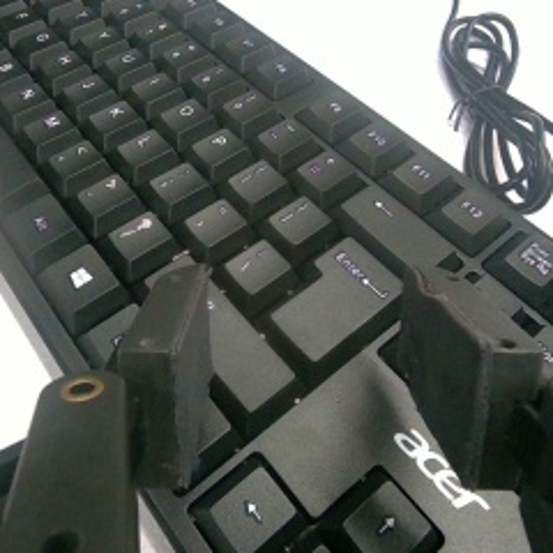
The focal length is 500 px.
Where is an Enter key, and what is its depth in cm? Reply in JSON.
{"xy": [339, 314], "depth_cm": 12.5}
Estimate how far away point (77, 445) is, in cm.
5.7
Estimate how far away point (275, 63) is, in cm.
18.1
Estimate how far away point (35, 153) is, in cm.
15.9
